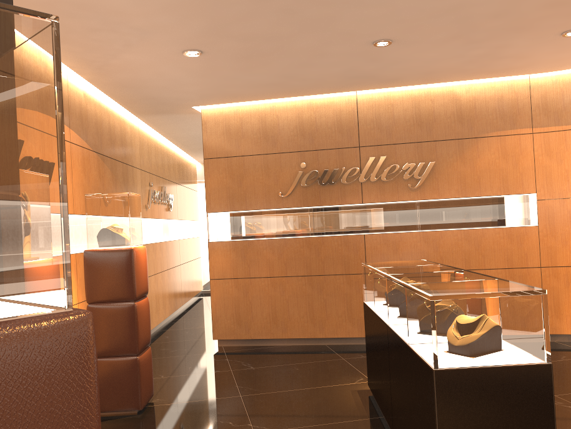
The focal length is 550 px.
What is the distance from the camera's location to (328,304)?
7.34m

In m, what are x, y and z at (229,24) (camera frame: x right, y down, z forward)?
(-0.46, -1.57, 4.61)

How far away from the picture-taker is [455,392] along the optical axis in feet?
9.19

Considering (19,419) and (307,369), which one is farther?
(307,369)

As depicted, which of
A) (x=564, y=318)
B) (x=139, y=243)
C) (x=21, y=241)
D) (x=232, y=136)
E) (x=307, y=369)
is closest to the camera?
(x=21, y=241)

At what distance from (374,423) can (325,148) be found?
3.88 meters

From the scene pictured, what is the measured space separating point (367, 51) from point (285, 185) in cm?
242

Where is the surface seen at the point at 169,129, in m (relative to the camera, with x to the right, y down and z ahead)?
(-1.91, -1.41, 9.16)

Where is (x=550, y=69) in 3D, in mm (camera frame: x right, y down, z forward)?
(3174, -1731, 6634)

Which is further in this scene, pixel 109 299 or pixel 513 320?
pixel 109 299

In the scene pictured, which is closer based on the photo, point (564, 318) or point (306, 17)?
point (306, 17)

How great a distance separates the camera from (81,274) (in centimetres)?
584

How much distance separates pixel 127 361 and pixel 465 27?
14.0ft

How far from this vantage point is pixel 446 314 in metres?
2.82

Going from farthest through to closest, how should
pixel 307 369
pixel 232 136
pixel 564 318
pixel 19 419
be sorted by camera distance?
pixel 232 136 > pixel 564 318 > pixel 307 369 > pixel 19 419

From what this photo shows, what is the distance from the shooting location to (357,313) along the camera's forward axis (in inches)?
286

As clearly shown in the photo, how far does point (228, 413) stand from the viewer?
15.9 ft

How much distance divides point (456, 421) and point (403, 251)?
14.6 feet

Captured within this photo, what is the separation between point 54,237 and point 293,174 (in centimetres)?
656

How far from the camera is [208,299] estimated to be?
42.0 ft

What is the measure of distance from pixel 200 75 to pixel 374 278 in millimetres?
3049

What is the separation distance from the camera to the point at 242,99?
734 centimetres

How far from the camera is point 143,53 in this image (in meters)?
5.23
